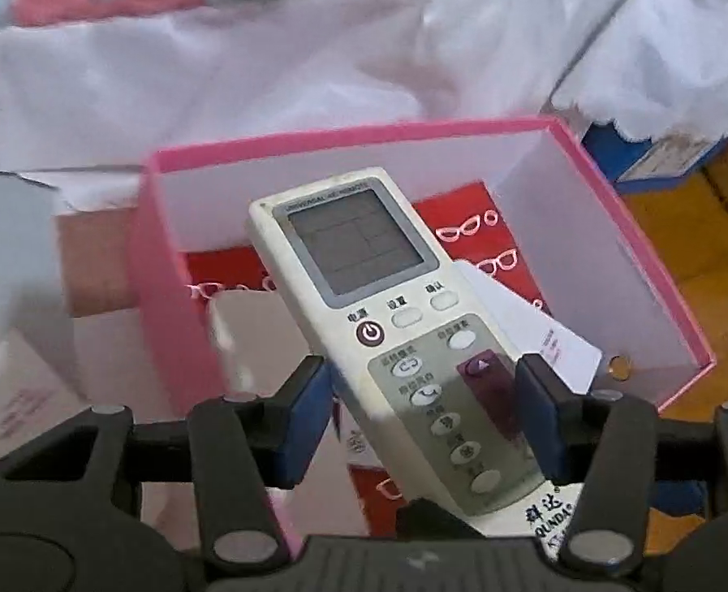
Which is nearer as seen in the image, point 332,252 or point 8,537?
point 8,537

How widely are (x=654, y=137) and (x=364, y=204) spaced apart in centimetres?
38.9

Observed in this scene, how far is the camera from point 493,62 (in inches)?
15.52

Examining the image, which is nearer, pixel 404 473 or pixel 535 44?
pixel 404 473

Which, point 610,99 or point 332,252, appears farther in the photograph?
point 610,99

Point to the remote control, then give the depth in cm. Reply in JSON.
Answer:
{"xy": [388, 314], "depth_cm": 16.0}

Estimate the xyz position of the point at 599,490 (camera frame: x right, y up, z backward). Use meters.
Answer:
(0.030, -0.026, -0.072)

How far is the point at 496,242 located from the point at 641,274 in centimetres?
10.6

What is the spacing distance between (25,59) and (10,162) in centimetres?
7.1

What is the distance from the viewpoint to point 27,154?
31.7cm

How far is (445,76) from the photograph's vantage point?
1.280 ft

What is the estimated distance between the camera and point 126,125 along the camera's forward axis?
1.064 ft

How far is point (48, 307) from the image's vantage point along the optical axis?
312 mm

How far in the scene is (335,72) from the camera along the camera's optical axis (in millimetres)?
385

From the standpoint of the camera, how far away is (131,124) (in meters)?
0.33

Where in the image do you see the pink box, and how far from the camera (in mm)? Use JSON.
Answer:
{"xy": [639, 249], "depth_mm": 368}

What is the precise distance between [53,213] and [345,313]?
0.865 feet

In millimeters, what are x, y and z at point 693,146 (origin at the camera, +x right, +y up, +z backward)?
(329, 144, -529)

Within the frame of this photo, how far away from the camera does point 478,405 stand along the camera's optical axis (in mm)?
156
